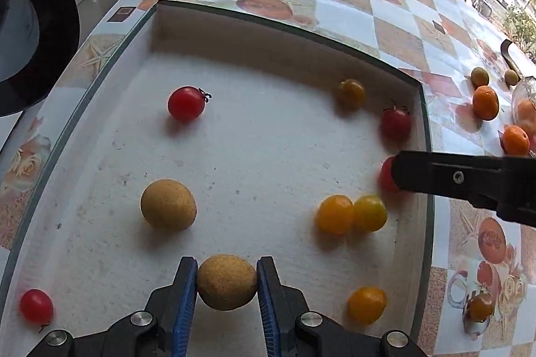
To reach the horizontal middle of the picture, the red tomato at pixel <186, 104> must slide right.
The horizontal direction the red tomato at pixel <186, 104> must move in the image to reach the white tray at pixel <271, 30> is right.
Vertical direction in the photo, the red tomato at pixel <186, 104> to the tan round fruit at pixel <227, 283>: down.
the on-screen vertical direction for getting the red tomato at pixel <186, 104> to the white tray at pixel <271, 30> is up
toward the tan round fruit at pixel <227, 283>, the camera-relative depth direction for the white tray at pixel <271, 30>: closer
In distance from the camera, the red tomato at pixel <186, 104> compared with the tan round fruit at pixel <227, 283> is farther.
